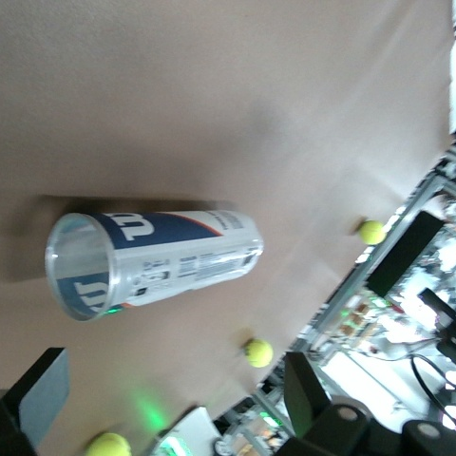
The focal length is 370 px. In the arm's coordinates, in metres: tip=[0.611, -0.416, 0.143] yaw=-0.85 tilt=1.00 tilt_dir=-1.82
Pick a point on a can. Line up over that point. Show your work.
Can: pixel (163, 259)
Where the gripper would land: (29, 200)
Gap right in the picture ≈ 0.055 m
Gap up in the picture ≈ -0.050 m
Picture right, in the arm's axes = (cos(yaw), sin(yaw)) = (cos(-0.85), sin(-0.85)) = (0.660, -0.751)
Picture up, in the arm's axes = (-sin(yaw), cos(yaw)) = (0.751, 0.660)
Move = gap right × picture right + gap up × picture up = 0.055 × (0.660, -0.751) + (-0.050) × (0.751, 0.660) = (-0.001, -0.074) m
Target = tip + move = (0.611, -0.416) + (-0.001, -0.074) = (0.610, -0.490) m
Length of the move = √((-0.001)² + (-0.074)²) = 0.074 m
Lined up to begin with (within 0.02 m)? 0.074 ≥ 0.02, so no
